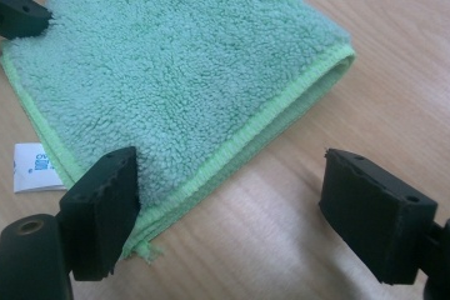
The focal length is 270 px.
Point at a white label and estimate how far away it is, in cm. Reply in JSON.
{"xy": [34, 168], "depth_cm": 11.2}
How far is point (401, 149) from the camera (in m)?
0.113
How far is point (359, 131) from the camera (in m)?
0.117
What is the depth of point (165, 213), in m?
0.086
